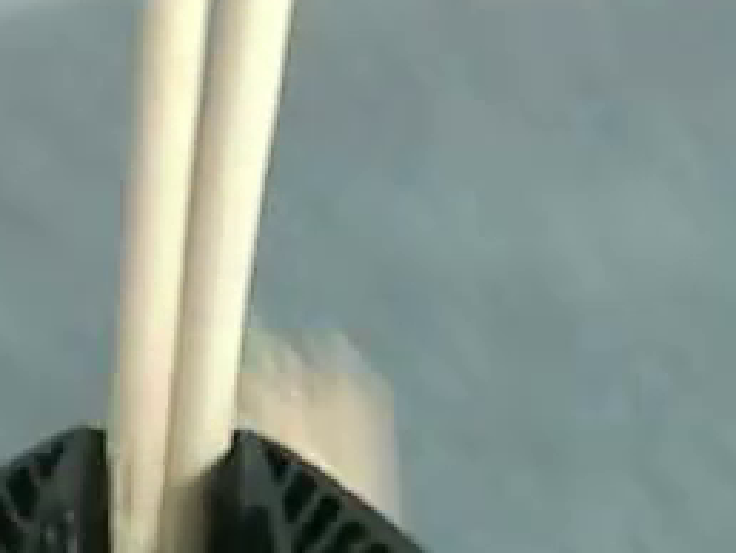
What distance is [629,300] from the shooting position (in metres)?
0.411

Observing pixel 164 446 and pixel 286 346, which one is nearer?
pixel 164 446

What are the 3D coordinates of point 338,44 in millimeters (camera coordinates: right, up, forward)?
(-11, 86, 473)

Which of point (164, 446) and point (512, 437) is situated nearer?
point (164, 446)

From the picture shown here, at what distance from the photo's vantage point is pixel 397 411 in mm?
386

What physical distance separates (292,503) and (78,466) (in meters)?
0.021

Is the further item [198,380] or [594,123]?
[594,123]

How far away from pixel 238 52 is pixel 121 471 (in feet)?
0.142

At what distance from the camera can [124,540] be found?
0.127 meters

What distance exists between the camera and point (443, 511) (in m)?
0.368

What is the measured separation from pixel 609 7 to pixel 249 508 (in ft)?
1.325

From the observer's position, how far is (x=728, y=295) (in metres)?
0.413

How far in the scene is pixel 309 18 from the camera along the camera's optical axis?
0.480 metres

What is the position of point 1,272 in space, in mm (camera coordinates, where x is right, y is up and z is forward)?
(-119, 1, 408)

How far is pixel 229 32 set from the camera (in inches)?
4.46

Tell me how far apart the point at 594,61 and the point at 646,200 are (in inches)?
2.59

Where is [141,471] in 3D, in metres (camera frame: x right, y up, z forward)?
(-0.022, -0.019, 0.126)

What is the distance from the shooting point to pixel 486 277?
16.33 inches

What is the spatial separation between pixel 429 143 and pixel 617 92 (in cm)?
7.1

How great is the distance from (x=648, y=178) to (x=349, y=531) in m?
0.345

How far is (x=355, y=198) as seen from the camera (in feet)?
1.418
